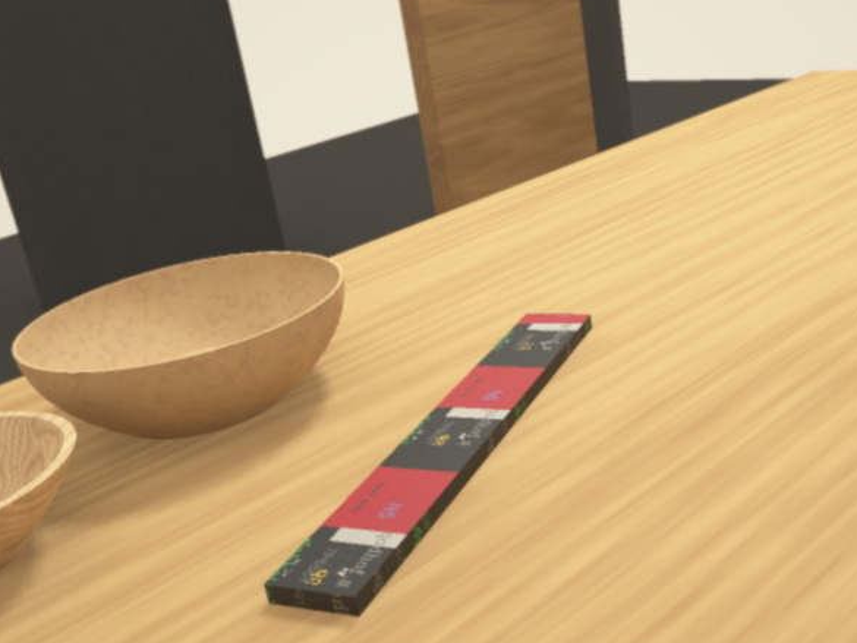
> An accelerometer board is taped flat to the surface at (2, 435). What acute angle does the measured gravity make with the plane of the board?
around 34 degrees
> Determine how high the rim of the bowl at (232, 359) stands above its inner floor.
around 0.034 meters
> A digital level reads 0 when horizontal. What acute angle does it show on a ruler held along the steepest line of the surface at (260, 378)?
around 59 degrees
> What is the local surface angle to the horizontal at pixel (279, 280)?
around 69 degrees
